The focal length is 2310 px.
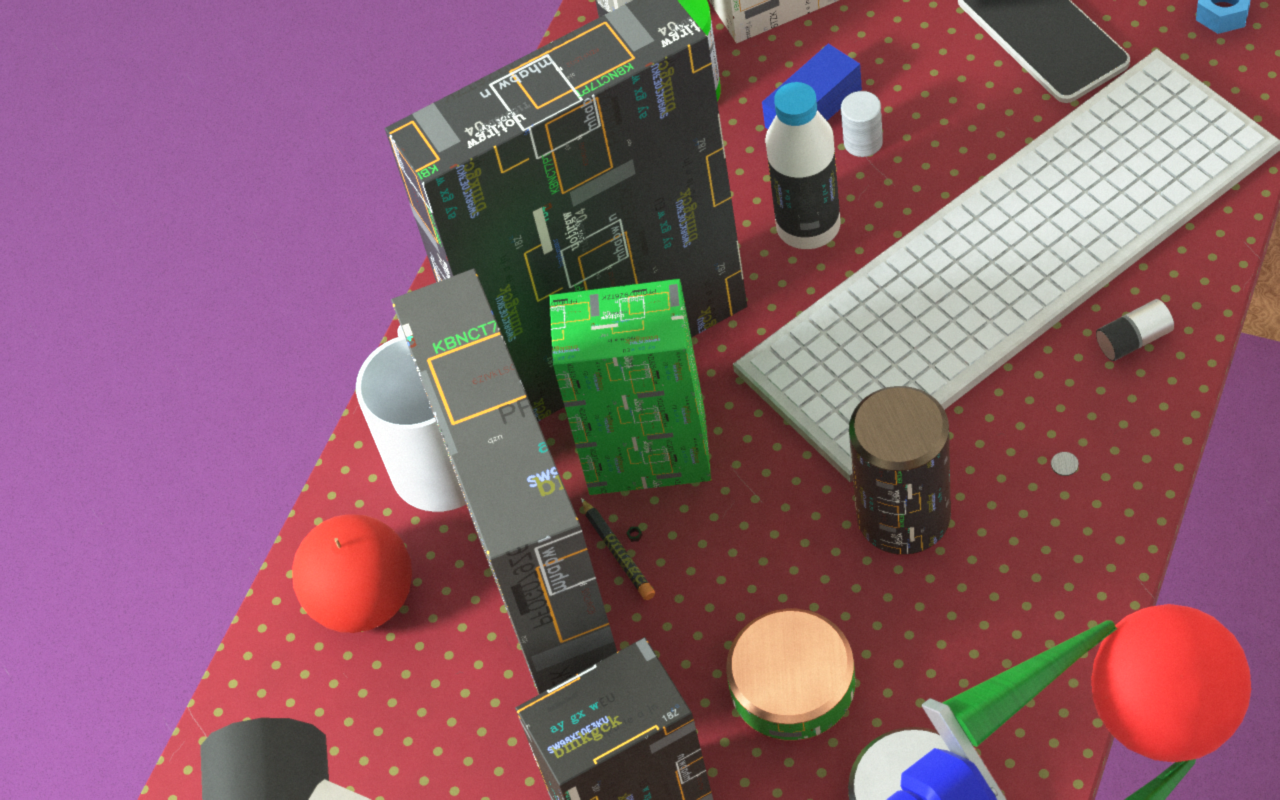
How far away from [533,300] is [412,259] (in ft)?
4.46

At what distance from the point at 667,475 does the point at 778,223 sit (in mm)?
233

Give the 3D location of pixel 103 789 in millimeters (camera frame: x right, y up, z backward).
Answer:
(-600, -436, -2583)

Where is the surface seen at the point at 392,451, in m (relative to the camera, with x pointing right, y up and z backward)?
(-0.173, -0.036, -1.618)

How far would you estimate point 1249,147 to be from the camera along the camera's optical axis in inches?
68.63

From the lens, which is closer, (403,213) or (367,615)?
(367,615)

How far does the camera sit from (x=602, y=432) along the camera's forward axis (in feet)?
5.25

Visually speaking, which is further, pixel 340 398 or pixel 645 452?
pixel 340 398

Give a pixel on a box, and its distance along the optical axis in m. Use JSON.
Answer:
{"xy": [507, 478], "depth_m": 1.339}

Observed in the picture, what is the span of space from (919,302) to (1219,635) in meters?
0.63

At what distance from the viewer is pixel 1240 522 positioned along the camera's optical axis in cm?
258.8

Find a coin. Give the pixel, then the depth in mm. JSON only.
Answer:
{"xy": [1064, 464], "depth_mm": 1632}

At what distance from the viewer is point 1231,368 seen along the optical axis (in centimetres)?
269.8

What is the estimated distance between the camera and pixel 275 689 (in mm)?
1614

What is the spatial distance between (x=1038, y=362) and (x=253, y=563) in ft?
4.25

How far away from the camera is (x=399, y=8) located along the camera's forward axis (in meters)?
3.17

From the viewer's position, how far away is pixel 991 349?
1677 mm

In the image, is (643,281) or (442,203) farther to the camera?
(643,281)

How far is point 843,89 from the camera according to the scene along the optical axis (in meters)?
1.82
